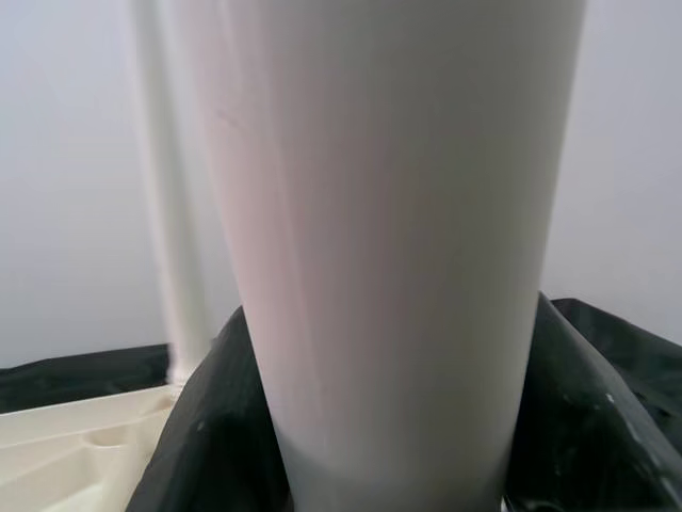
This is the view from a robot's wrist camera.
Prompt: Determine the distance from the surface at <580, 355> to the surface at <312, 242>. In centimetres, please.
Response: I'd say 4.2 cm.

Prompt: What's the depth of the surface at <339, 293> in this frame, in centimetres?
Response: Maybe 5.6 cm.

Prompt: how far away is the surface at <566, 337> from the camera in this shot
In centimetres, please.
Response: It's roughly 6.4 cm from the lens.

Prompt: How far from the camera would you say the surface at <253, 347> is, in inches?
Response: The depth is 2.6 in.

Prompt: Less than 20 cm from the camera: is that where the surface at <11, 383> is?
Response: nope

